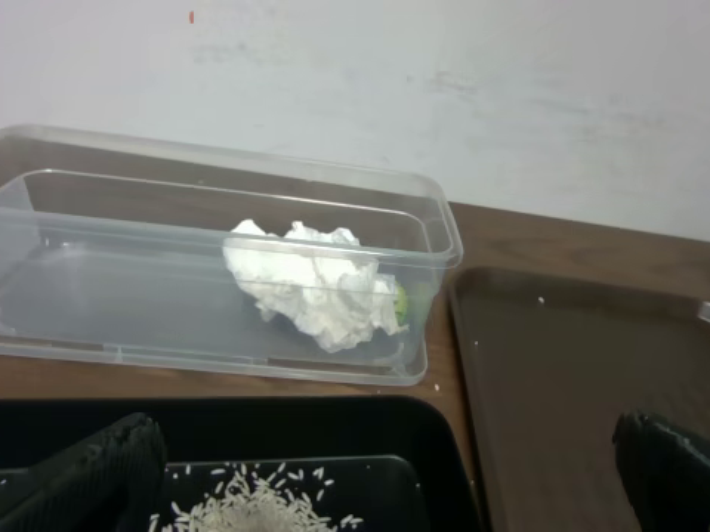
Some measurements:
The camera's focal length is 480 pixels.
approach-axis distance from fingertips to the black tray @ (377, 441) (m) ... 0.13
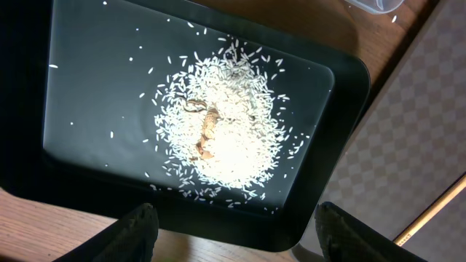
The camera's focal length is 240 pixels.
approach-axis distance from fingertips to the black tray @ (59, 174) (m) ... 0.12
